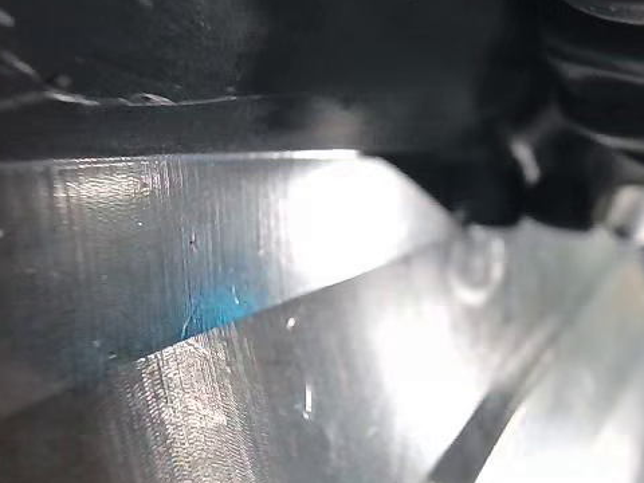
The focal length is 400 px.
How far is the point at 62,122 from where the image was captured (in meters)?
0.074

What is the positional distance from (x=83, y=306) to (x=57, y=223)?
1.4cm

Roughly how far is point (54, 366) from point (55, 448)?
13mm

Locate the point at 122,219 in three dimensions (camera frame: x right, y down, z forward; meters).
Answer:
(-0.034, -0.004, 0.075)

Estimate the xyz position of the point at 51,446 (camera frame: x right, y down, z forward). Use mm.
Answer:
(-41, 31, 67)

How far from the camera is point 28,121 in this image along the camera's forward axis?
2.79 inches

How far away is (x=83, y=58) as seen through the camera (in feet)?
0.279

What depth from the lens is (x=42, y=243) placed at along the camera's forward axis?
68 mm

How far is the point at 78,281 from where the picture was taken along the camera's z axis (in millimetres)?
70

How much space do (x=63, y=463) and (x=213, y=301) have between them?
0.110ft

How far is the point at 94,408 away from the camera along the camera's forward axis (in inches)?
2.70

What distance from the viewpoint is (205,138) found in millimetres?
87

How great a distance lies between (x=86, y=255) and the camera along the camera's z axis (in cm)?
7.1

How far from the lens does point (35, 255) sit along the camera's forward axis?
0.221ft

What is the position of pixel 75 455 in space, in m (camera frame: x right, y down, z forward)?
(-0.038, 0.034, 0.068)

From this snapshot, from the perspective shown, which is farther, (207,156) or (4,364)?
(207,156)

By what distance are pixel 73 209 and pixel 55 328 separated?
0.019 m

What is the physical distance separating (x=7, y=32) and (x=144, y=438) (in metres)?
0.070

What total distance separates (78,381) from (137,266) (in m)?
0.020
